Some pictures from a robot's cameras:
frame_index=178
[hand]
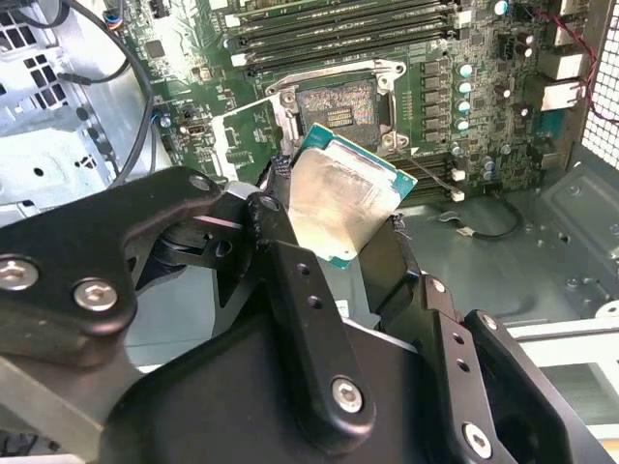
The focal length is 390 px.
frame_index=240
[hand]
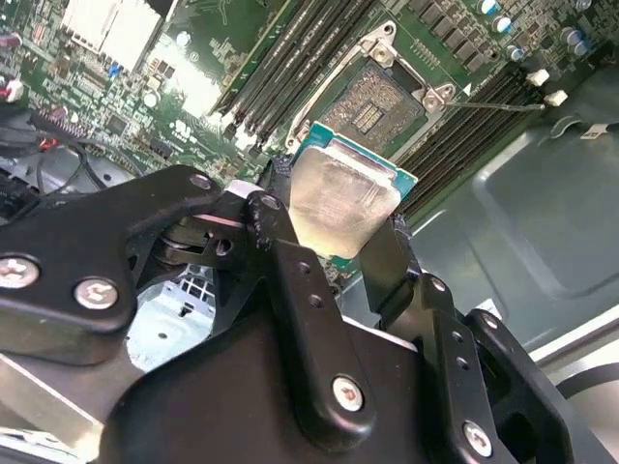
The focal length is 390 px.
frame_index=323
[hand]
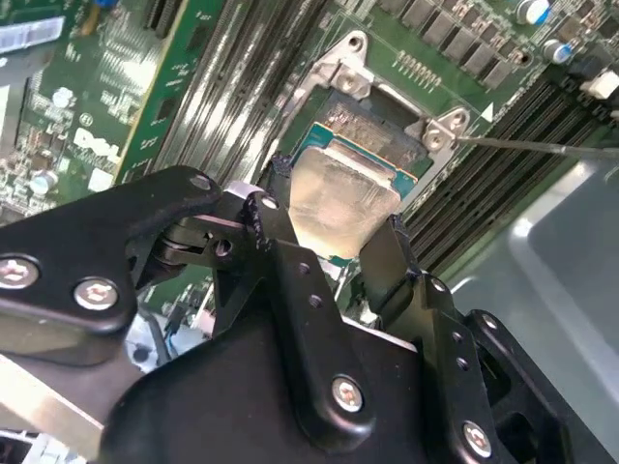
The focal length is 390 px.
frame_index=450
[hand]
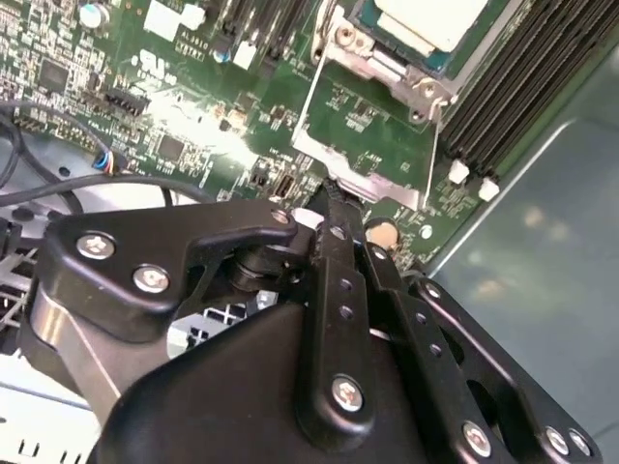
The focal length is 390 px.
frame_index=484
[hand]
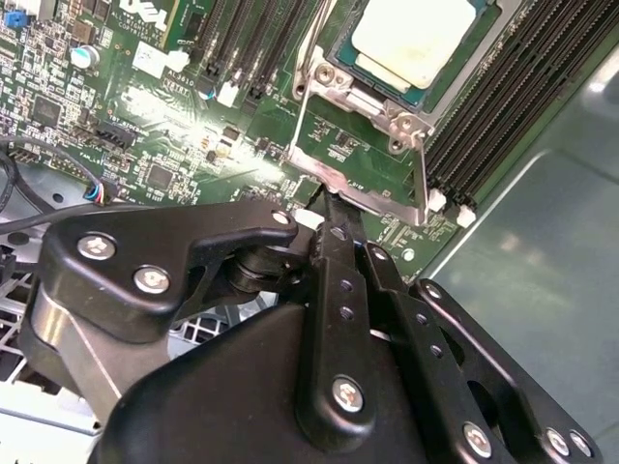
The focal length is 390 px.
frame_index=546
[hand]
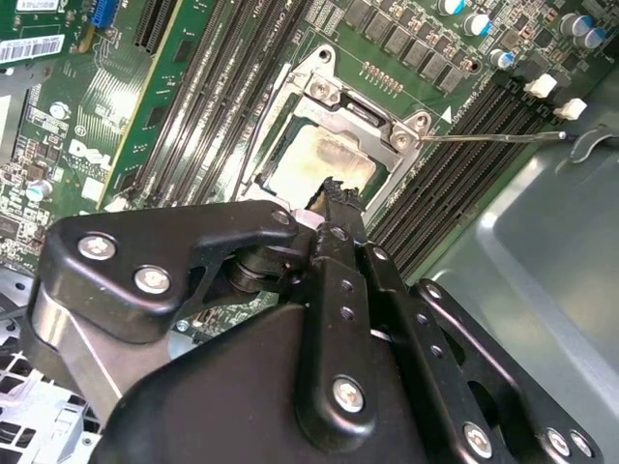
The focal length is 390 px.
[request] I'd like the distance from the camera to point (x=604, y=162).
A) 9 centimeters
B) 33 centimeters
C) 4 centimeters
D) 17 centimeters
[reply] D) 17 centimeters
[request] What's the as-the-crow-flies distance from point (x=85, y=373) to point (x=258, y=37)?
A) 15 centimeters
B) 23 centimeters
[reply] A) 15 centimeters
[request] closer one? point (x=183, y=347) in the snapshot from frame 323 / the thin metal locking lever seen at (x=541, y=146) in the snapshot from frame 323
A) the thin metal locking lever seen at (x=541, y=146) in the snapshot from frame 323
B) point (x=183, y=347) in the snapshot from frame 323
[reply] A) the thin metal locking lever seen at (x=541, y=146) in the snapshot from frame 323
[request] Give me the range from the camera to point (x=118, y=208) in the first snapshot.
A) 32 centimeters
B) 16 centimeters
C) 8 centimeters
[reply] C) 8 centimeters
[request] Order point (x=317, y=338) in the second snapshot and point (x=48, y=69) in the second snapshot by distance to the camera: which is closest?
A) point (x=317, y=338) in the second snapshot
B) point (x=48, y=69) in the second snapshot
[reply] A) point (x=317, y=338) in the second snapshot
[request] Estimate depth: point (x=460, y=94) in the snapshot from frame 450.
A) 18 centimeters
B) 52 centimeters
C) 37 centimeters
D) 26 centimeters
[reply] A) 18 centimeters
